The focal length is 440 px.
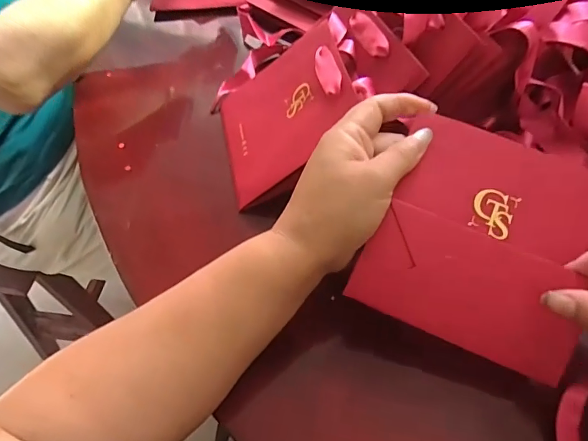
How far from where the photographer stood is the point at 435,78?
353 mm

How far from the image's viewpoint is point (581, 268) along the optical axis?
26.5cm

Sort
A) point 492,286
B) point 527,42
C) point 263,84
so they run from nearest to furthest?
1. point 492,286
2. point 527,42
3. point 263,84

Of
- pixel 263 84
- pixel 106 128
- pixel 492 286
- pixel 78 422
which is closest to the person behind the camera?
pixel 78 422

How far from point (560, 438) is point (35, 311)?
3.500 ft

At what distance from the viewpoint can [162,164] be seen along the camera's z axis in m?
0.432

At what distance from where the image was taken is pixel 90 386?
248 millimetres

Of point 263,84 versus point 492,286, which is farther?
point 263,84

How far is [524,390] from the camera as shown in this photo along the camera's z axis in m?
0.313

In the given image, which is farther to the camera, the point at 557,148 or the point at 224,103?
the point at 224,103

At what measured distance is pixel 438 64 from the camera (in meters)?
0.352

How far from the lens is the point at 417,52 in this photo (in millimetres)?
364

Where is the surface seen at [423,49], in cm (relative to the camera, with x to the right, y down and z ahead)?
(10.7, -14.1, 36.1)

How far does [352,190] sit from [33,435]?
0.716 ft

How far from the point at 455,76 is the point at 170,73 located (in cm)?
38.6

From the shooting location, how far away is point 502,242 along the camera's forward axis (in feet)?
0.925

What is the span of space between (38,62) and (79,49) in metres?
0.042

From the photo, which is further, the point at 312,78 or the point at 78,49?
the point at 78,49

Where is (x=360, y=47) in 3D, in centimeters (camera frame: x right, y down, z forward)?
(6.0, -15.4, 38.9)

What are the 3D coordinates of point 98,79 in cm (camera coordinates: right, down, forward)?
(-22.1, -16.0, 49.6)

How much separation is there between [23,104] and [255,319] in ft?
1.185

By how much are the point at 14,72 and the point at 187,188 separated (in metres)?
0.204

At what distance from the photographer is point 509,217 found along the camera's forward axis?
285 millimetres
